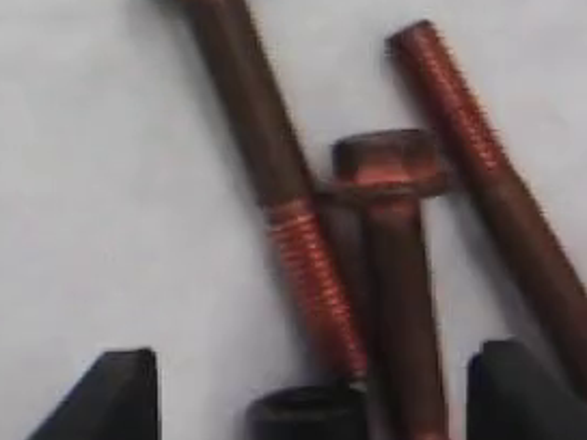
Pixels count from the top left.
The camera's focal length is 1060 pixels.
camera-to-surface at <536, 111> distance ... 18 cm
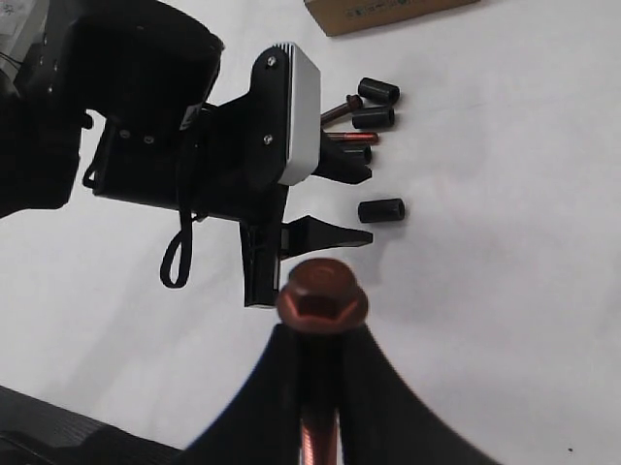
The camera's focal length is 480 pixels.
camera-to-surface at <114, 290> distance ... 51 cm
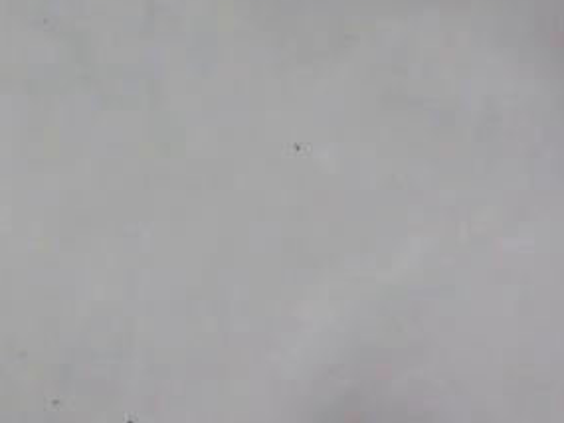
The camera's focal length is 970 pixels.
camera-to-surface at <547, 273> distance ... 28 cm
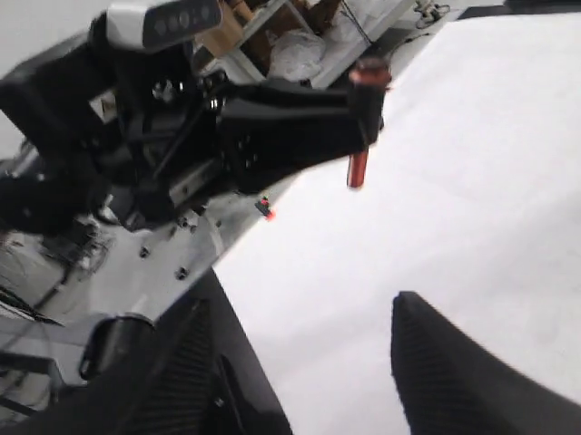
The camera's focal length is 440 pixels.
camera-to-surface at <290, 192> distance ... 70 cm
